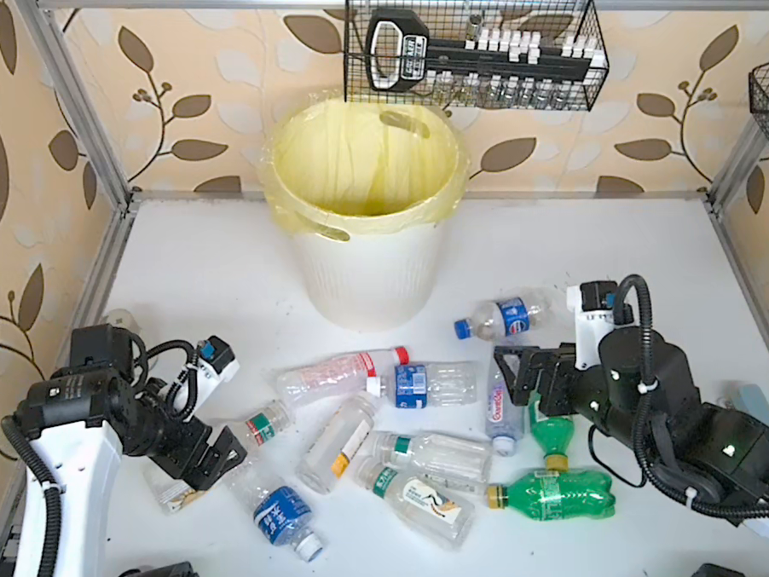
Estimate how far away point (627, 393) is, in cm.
54.1
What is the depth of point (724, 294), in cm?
108.7
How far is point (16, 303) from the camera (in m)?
0.935
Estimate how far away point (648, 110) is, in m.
1.105
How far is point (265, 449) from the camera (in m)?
0.887
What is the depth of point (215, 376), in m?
0.700
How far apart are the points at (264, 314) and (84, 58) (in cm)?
51.7
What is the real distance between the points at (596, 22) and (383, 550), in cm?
77.8
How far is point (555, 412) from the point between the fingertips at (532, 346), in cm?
11.0
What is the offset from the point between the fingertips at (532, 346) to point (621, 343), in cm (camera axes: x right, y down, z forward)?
3.6, -2.9, -18.6
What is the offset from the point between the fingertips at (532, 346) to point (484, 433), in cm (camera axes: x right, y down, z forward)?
-3.2, 14.7, 15.5
